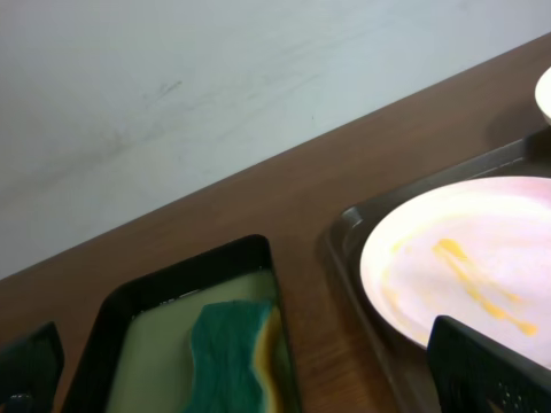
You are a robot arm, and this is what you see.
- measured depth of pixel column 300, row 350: 293mm.
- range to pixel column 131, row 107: 558mm.
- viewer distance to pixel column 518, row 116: 458mm.
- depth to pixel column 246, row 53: 554mm.
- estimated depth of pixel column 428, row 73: 621mm.
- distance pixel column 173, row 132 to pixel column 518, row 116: 467mm.
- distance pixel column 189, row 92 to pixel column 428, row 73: 385mm.
